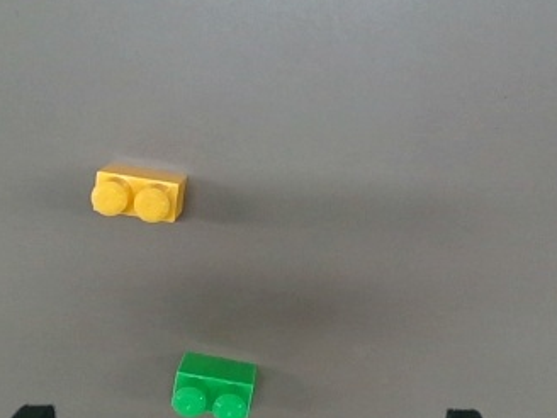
**Question:** If you start at the green brick near (213,386) and move toward the small orange-yellow plastic block near (141,192) in the picture, do you go down or up?
1: down
2: up
**Answer:** 2

**Question:** Would the gripper, opening to 0.1 m, be too small for the green brick near (213,386)?
1: No
2: Yes
**Answer:** 1

